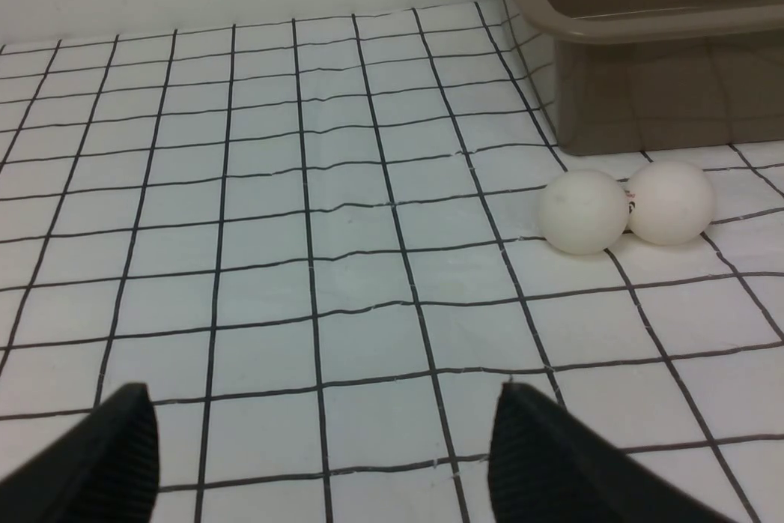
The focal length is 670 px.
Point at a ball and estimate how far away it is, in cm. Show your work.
Position in the image: (582, 213)
Edge pixels: (583, 170), (583, 254)
Apparent size = 254 - 170 = 84 px
Physical size ~ 3.9 cm
Distance = focal length * physical size / apparent size = 670 * 3.9 / 84 = 31.1 cm
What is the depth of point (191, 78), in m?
0.492
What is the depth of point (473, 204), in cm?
36.1
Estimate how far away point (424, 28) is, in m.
0.518
